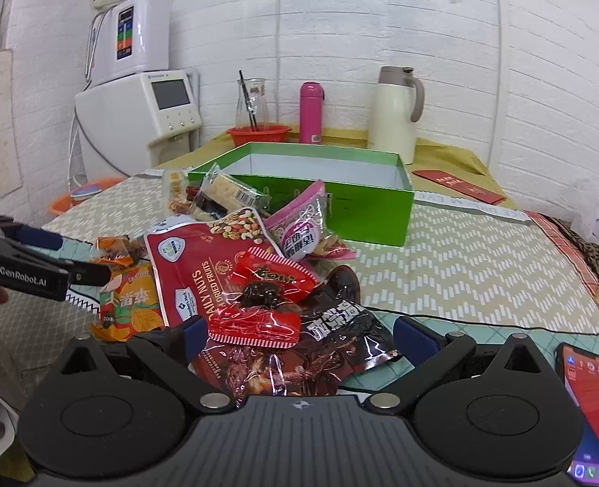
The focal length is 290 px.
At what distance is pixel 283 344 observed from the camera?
0.598 ft

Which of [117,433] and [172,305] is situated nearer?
[117,433]

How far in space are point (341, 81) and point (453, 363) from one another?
0.844 m

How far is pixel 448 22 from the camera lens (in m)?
0.554

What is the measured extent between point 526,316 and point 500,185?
0.696 metres

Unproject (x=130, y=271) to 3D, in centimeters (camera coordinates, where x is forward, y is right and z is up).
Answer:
(23.9, -16.0, -2.6)

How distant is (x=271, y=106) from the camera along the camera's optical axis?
0.834 meters

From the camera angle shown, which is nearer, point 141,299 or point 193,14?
point 141,299

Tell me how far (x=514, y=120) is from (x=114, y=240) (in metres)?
0.968

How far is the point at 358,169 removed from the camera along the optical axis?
0.492 m

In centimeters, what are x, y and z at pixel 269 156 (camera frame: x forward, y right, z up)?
(52.4, -5.6, 16.3)

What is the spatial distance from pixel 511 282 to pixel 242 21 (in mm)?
968

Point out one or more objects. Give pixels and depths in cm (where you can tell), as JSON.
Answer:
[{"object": "phone", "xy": [584, 413]}, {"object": "glass carafe", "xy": [252, 104]}, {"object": "pink bottle", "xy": [311, 112], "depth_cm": 72.9}, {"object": "green box", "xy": [363, 211], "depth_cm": 31.4}, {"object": "cream thermos jug", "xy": [398, 113], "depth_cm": 63.8}, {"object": "red envelope", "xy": [458, 185], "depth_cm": 55.4}]

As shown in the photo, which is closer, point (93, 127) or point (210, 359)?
point (210, 359)

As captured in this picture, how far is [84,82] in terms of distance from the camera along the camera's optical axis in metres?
0.771

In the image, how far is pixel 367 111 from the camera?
2.501ft

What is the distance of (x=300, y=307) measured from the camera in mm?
206

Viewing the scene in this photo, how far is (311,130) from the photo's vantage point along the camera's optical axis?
0.752 m
